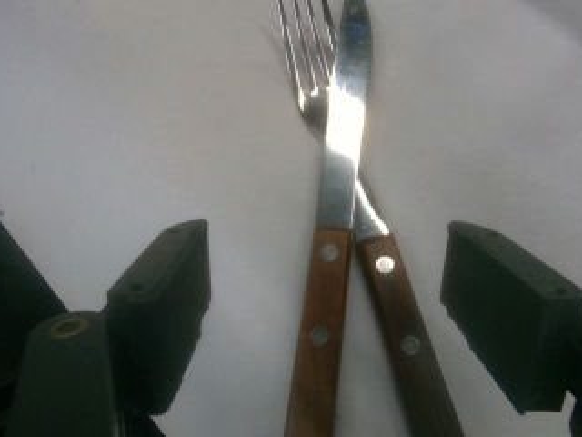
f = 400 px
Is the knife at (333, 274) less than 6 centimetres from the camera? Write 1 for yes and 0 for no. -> 0
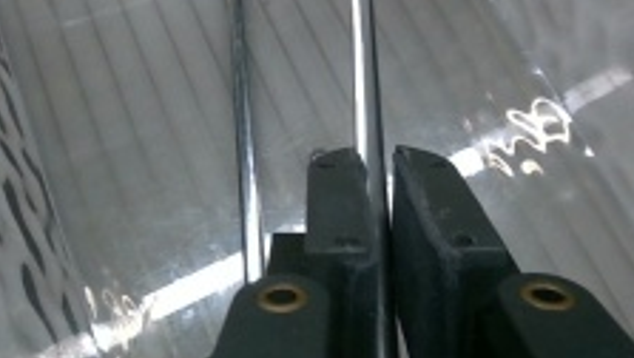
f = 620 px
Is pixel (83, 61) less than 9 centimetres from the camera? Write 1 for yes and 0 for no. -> 0
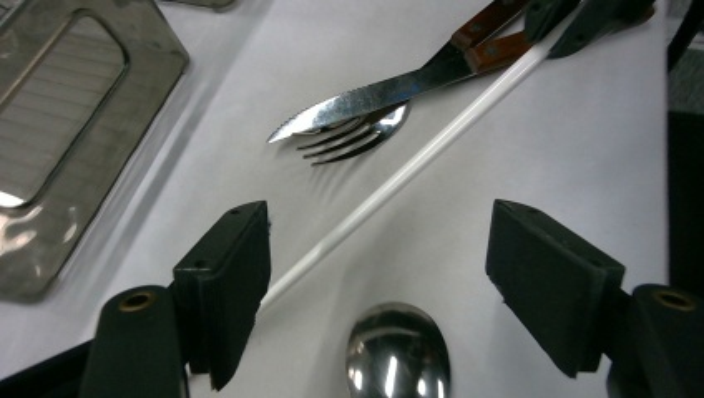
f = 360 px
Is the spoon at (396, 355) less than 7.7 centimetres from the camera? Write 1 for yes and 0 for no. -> 0
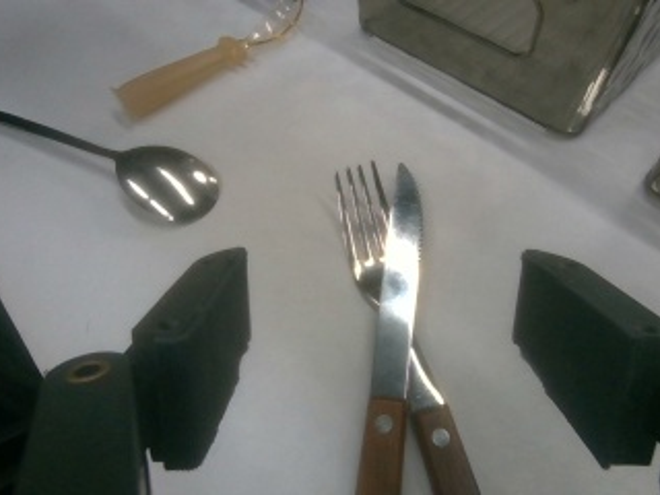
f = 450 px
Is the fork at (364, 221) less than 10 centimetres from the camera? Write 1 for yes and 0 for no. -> 0
